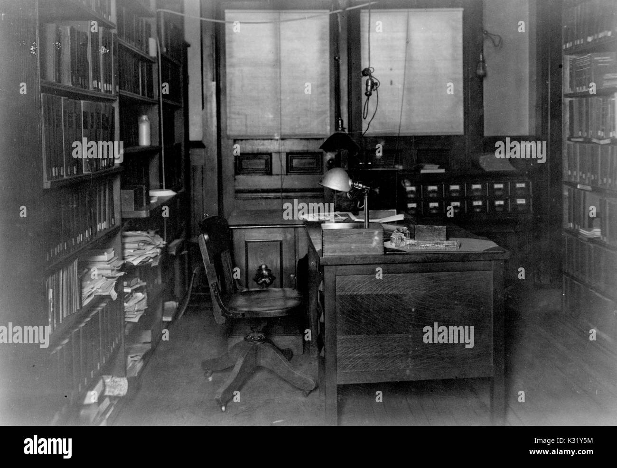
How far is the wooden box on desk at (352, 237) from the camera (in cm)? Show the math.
Edge pixels: (322, 240), (383, 238)
Actual size ≈ 25.9 cm
Size in pixels = √((383 − 322)² + (240 − 238)²) = 61 px
Focal length ≈ 630 px
Depth = focal length × actual size ÷ size in pixels = 630 × 25.9 ÷ 61 = 267.5 cm
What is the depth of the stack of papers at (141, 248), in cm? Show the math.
Edge pixels: (121, 242), (165, 242)
Actual size ≈ 24.9 cm
Size in pixels = 165 − 121 = 44 px
Depth = focal length × actual size ÷ size in pixels = 630 × 24.9 ÷ 44 = 356.5 cm
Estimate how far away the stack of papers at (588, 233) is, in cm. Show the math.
Edge pixels: (579, 233), (601, 232)
Actual size ≈ 14.5 cm
Size in pixels = √((601 − 579)² + (233 − 232)²) = 22 px
Depth = focal length × actual size ÷ size in pixels = 630 × 14.5 ÷ 22 = 415.2 cm
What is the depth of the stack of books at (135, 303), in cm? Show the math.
Edge pixels: (135, 278), (135, 322)
Actual size ≈ 24.9 cm
Size in pixels = 322 − 278 = 44 px
Depth = focal length × actual size ÷ size in pixels = 630 × 24.9 ÷ 44 = 356.5 cm
